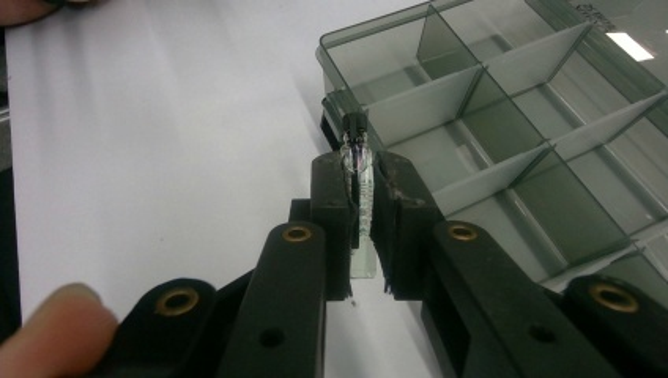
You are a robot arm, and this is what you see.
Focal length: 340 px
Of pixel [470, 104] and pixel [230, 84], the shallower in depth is pixel [470, 104].
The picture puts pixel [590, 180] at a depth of 177 mm.
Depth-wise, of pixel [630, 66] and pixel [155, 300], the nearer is pixel [155, 300].
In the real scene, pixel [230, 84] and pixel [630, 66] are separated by 211 mm, point to point.
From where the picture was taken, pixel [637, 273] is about 123 mm away.
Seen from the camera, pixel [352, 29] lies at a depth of 170 mm.
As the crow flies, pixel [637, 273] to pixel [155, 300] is 156 mm.
